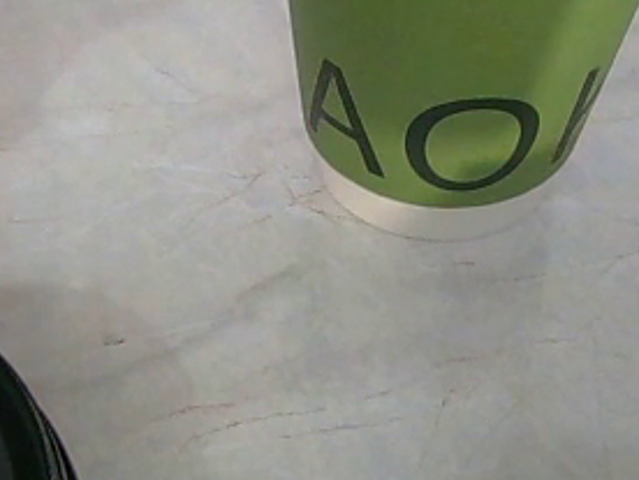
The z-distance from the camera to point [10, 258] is 22 cm.
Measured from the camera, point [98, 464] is 18 cm away.
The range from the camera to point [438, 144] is 19 cm.
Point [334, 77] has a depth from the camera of 19 cm.
